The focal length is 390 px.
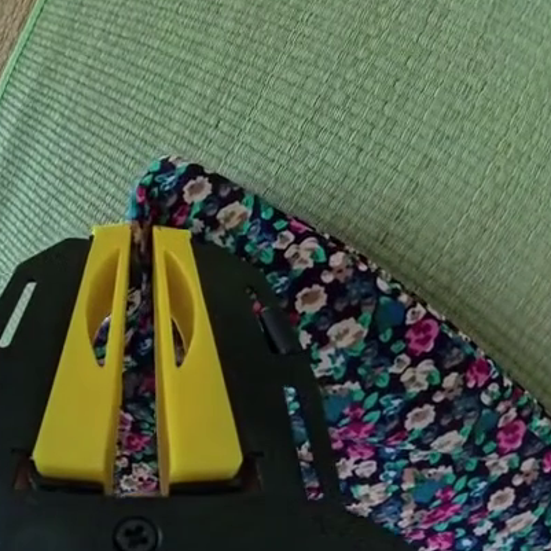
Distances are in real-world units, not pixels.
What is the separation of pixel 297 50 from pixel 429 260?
0.213 metres

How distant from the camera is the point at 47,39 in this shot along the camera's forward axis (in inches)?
15.12

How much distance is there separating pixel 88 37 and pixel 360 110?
0.327m

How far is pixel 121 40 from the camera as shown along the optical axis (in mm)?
363

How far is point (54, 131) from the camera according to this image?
390mm

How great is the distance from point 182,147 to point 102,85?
134 millimetres

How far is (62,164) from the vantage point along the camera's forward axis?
391 millimetres

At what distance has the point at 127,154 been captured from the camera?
0.373 metres

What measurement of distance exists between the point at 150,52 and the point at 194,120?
98 millimetres

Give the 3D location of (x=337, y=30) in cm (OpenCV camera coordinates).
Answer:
(6.9, -21.1, 31.2)

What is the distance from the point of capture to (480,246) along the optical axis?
1.016 feet

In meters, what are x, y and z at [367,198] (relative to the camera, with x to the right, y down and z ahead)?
(0.079, -0.062, 0.328)

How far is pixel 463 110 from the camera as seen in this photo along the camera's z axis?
0.297 m

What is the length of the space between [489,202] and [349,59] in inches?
6.51

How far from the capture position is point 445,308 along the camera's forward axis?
0.320m

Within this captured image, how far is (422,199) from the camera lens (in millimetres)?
317

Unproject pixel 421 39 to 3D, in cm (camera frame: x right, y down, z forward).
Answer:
(13.8, -19.1, 29.6)

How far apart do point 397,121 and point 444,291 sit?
0.464 feet
